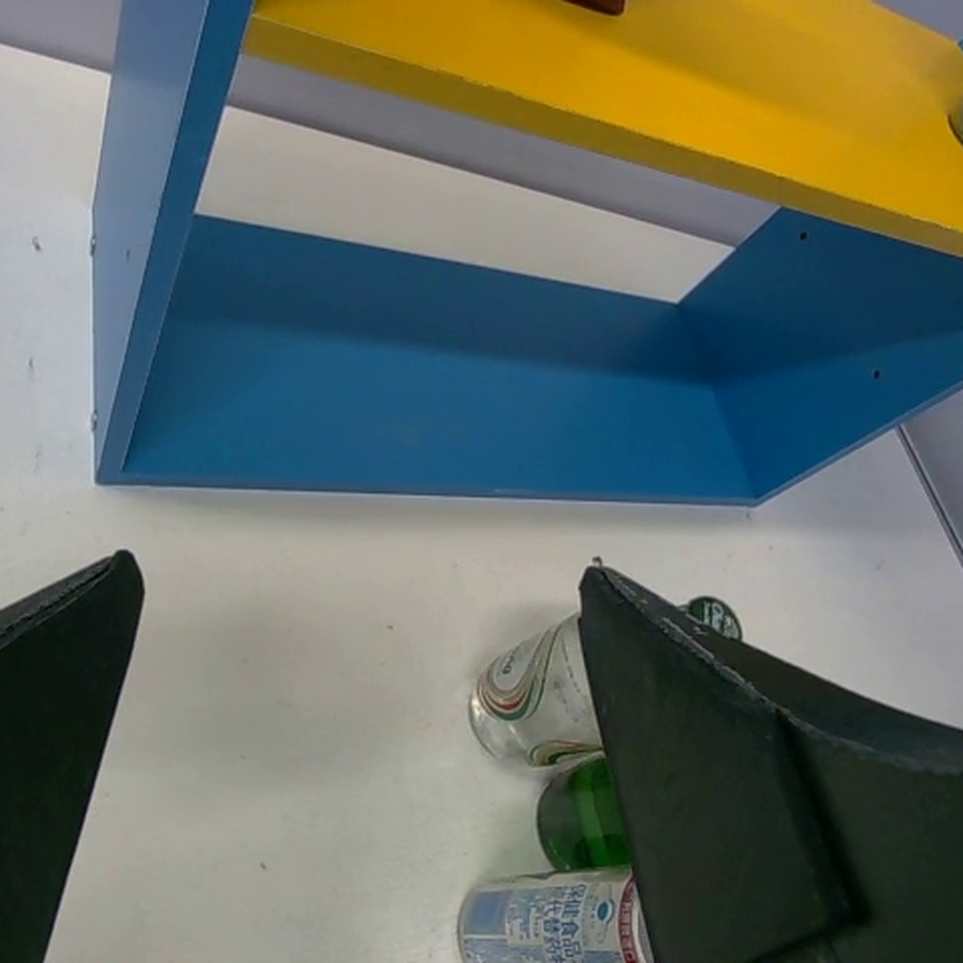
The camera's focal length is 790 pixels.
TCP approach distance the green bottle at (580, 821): 0.043 m
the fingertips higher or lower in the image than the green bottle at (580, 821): higher
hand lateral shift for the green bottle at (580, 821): right by 0.104 m
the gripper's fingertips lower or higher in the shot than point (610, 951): higher
